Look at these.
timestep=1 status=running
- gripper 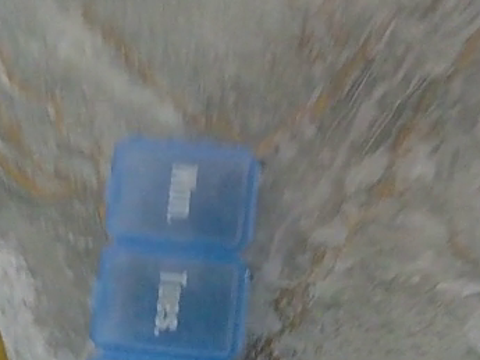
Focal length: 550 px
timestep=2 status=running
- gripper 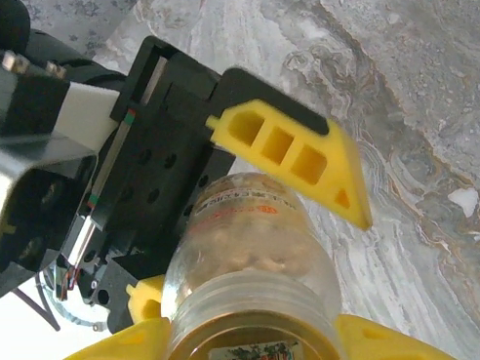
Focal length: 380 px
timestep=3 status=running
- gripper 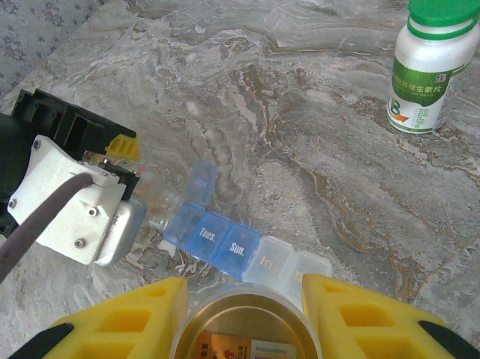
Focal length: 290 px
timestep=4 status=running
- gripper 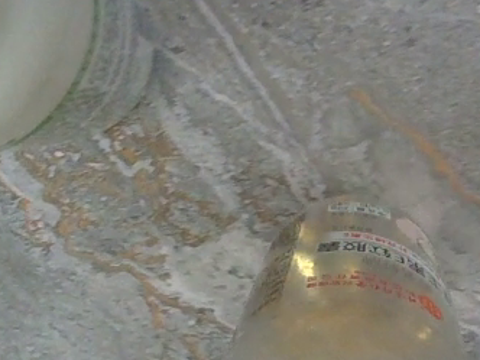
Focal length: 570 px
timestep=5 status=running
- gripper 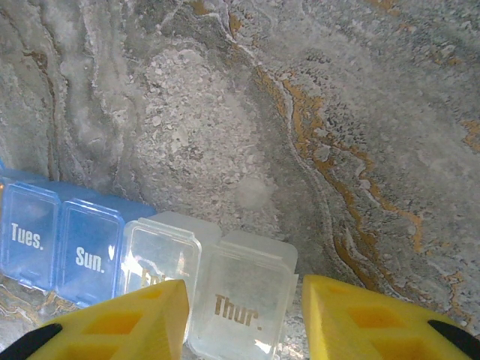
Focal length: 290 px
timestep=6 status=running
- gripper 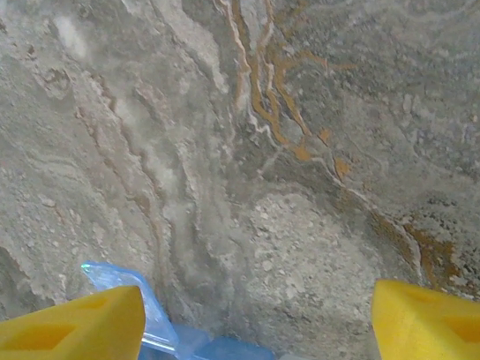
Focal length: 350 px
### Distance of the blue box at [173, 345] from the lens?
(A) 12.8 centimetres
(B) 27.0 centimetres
A

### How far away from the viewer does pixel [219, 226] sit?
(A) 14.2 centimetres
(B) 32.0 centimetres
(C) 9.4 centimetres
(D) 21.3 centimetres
A

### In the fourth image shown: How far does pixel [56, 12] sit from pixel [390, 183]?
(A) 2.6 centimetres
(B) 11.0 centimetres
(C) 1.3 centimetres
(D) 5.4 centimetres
B

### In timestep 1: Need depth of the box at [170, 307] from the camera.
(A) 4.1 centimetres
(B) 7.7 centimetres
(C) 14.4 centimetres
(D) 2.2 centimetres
C

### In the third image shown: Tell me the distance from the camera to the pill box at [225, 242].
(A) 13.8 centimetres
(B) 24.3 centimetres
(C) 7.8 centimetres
B

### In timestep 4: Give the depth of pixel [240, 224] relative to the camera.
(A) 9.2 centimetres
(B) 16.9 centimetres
B

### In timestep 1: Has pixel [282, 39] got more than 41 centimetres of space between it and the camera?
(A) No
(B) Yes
A

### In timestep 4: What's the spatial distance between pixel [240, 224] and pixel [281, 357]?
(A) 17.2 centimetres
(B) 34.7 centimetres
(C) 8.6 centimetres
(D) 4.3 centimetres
C

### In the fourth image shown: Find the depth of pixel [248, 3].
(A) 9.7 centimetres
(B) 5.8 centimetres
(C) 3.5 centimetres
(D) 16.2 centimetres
D

